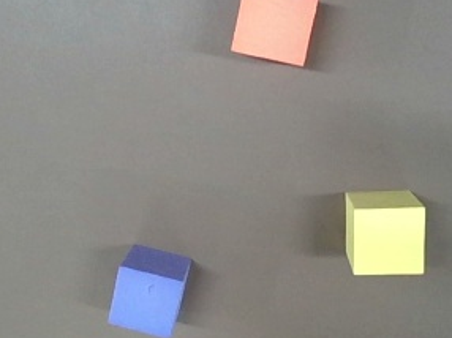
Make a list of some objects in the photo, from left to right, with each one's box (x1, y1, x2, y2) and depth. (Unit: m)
- purple cube: [109, 245, 191, 338], 0.558 m
- yellow cube: [346, 191, 425, 275], 0.526 m

